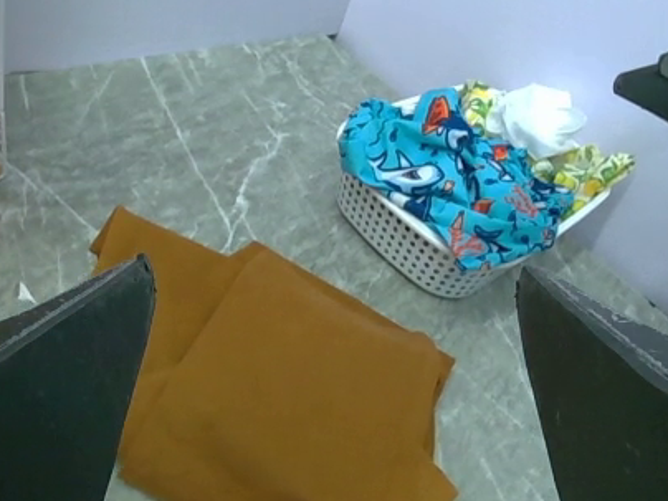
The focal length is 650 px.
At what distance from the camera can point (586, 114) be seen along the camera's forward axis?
0.817m

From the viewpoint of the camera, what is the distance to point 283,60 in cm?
92.1

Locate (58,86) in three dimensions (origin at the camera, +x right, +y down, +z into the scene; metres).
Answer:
(-0.308, -0.184, 0.723)

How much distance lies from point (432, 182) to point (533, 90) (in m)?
0.303

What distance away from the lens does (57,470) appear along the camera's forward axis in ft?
0.354

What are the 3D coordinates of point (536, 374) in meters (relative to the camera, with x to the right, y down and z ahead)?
(0.041, 0.025, 0.133)

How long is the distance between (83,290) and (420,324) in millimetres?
542

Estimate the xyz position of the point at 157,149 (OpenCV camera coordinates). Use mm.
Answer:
(-190, -110, 702)

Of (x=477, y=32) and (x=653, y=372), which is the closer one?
(x=653, y=372)

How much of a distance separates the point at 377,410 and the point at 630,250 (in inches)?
20.40

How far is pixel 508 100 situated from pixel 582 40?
0.134 metres

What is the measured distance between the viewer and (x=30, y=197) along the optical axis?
0.602 metres

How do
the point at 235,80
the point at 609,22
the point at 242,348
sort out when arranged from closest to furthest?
the point at 242,348 < the point at 609,22 < the point at 235,80

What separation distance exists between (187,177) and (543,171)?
15.83 inches

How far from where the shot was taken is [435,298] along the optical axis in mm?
678

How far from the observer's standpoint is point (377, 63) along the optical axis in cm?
101.7

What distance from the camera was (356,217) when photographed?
68.6 cm

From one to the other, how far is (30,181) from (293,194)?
10.38 inches

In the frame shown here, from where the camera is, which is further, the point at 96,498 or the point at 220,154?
the point at 220,154

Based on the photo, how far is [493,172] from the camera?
0.675 meters

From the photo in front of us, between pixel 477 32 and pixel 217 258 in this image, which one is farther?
pixel 477 32

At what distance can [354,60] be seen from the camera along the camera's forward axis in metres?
0.990

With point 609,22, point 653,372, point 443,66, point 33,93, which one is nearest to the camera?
point 653,372
